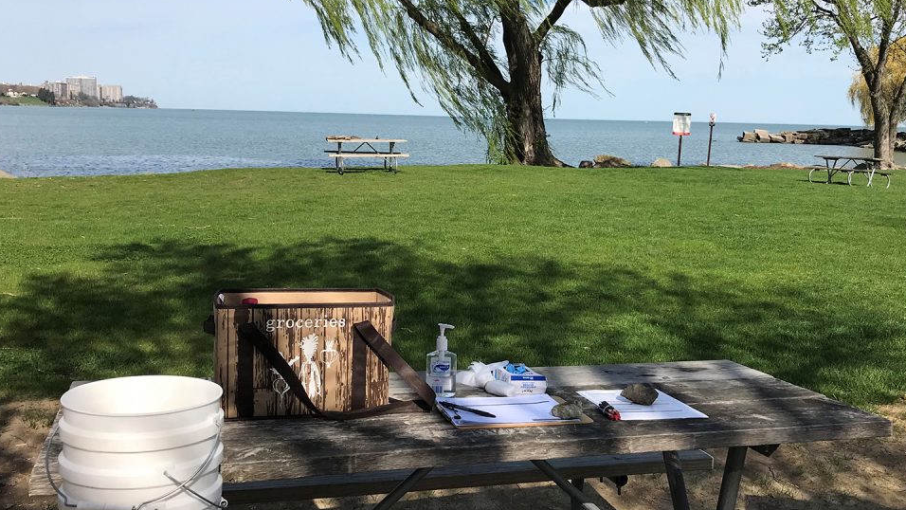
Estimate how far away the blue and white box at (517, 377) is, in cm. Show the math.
Edges: (500, 367), (545, 392)
True span ≈ 15.4 cm
Span in pixels = √((545 - 500)² + (392 - 367)²) = 51 px
Focal length ≈ 880 px
Depth = focal length × true span / span in pixels = 880 × 15.4 / 51 = 265.7 cm
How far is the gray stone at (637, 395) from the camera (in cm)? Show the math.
Edges: (622, 389), (657, 397)
True span ≈ 10.6 cm
Span in pixels = √((657 - 622)² + (397 - 389)²) = 36 px
Depth = focal length × true span / span in pixels = 880 × 10.6 / 36 = 259.1 cm
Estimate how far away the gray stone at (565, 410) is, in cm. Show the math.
Edges: (550, 411), (584, 414)
True span ≈ 9.3 cm
Span in pixels = √((584 - 550)² + (414 - 411)²) = 34 px
Depth = focal length × true span / span in pixels = 880 × 9.3 / 34 = 240.7 cm
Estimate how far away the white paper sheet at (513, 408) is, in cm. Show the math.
Edges: (437, 407), (557, 404)
True span ≈ 33.9 cm
Span in pixels = √((557 - 437)² + (407 - 404)²) = 120 px
Depth = focal length × true span / span in pixels = 880 × 33.9 / 120 = 248.6 cm
